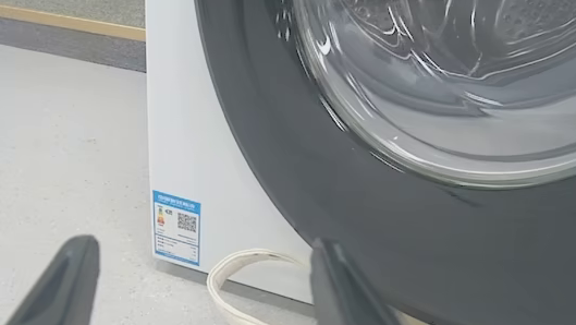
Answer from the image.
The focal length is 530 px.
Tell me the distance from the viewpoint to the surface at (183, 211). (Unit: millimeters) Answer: 722 millimeters
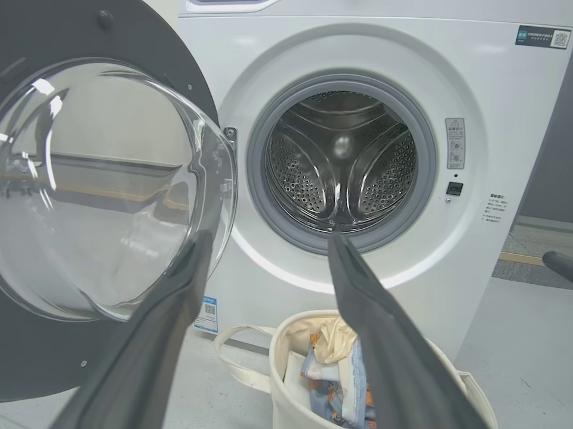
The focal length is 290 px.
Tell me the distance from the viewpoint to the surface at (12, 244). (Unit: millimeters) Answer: 258 millimeters
